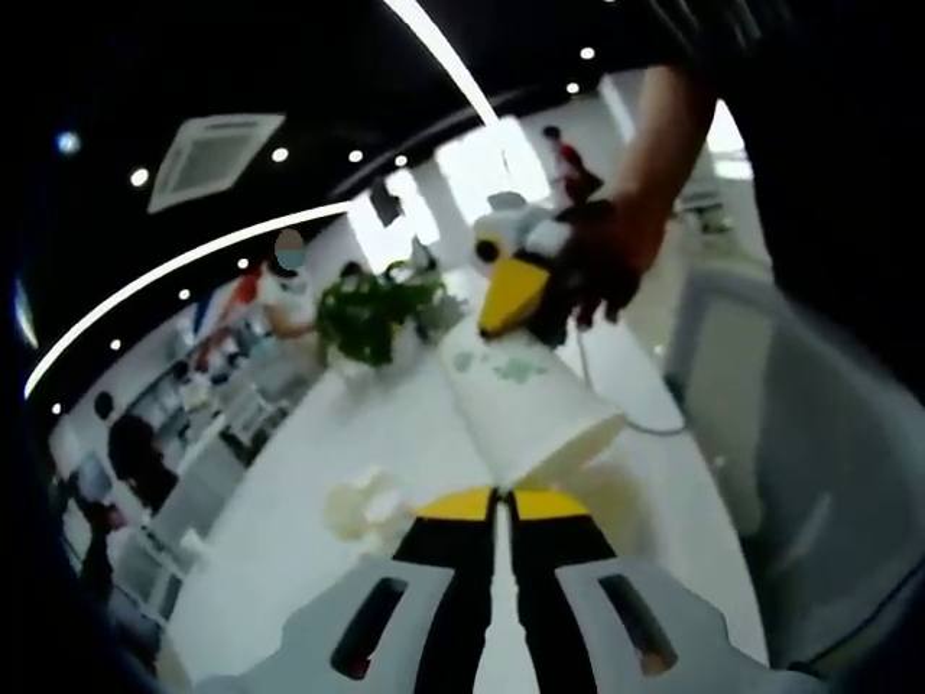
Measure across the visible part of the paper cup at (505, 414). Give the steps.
Physical span ~ 5.0 cm
Endpoints: (478, 447), (556, 357)
Span in pixels = sqrt((556 - 478)**2 + (447 - 357)**2) = 119 px
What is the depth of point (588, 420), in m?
0.105
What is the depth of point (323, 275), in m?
5.279
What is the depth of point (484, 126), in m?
3.910
